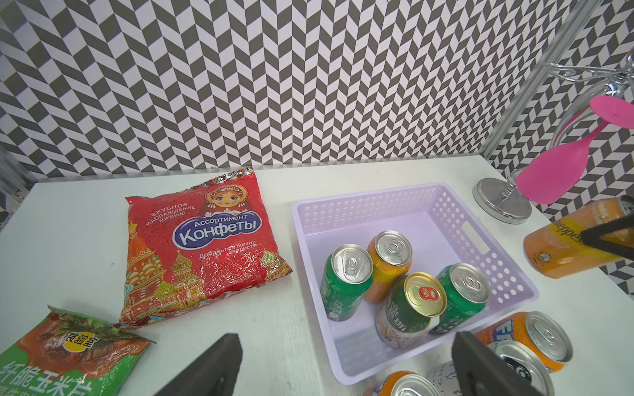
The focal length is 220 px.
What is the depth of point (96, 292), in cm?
31.9
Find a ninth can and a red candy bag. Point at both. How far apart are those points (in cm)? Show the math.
Ninth can: at (346, 281), depth ~ 27.5 cm
Red candy bag: at (201, 244), depth ~ 33.2 cm
Gap across the image ~ 21.8 cm
Depth gap = 33.2 - 27.5 = 5.7 cm
Total distance = sqrt(gap across the image**2 + depth gap**2) = sqrt(21.8**2 + 5.7**2) = 22.5 cm
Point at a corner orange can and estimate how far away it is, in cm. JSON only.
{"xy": [531, 329], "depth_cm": 27.1}
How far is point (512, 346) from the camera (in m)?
0.225
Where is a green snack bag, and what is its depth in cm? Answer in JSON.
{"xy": [76, 356], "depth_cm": 24.2}
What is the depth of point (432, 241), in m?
0.489
